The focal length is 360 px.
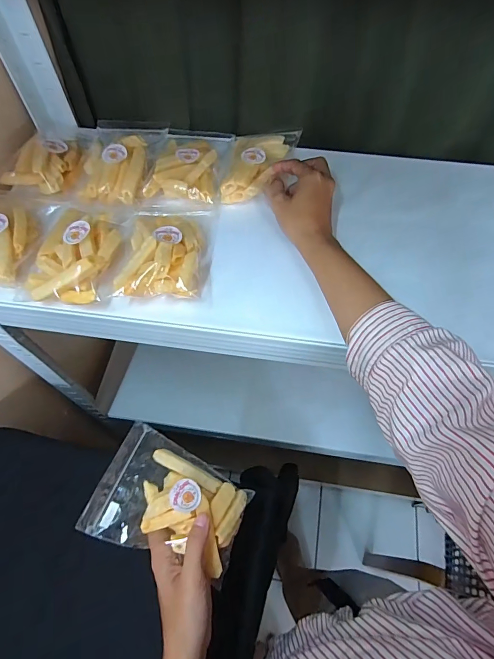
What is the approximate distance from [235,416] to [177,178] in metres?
0.539

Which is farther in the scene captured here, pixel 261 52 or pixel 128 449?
pixel 261 52

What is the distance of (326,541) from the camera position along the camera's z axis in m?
1.142

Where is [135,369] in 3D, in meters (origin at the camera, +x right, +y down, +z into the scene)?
(-0.245, 0.089, 0.805)

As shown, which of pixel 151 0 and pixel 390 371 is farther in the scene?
pixel 151 0

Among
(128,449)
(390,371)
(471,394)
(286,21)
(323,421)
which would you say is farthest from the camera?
(323,421)

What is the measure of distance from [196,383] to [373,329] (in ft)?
1.929

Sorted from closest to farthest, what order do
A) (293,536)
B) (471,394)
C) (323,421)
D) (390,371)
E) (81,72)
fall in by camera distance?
(471,394)
(390,371)
(81,72)
(323,421)
(293,536)

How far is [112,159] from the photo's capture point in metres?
0.436

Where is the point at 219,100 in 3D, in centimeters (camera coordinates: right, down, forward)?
(-3.6, -29.9, 47.7)

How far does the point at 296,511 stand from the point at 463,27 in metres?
1.202

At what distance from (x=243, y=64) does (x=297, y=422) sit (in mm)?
633

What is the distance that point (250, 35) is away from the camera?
404 mm

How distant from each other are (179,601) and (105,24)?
0.590m

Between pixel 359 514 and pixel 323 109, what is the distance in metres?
1.152

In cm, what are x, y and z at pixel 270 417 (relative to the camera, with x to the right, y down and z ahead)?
(5.2, 19.4, 80.5)

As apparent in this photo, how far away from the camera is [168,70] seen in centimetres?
44.8

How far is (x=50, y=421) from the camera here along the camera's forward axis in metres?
0.649

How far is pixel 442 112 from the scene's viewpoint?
1.470ft

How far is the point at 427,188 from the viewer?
470 millimetres

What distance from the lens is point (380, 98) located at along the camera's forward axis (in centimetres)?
44.7

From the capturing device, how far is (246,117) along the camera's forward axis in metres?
0.480

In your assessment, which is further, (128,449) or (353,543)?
(353,543)
